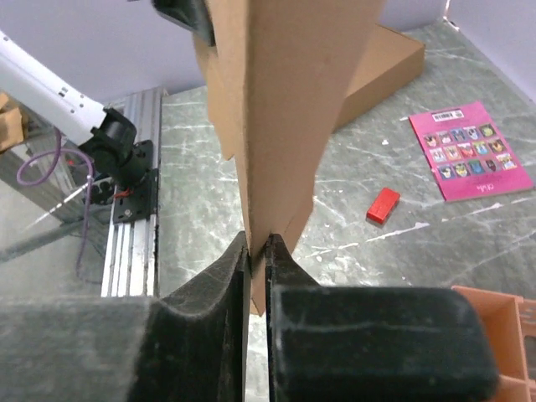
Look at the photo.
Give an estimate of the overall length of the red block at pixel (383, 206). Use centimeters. I'd say 6.4 centimeters.
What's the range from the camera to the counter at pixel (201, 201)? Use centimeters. 60.2 centimeters, roughly.
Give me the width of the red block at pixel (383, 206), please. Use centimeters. About 3.1 centimeters across.
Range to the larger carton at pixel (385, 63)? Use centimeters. I'd say 63.5 centimeters.
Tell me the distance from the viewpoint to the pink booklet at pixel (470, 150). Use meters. Somewhere near 0.555 meters.
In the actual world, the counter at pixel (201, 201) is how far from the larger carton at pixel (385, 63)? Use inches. That's roughly 17.4 inches.
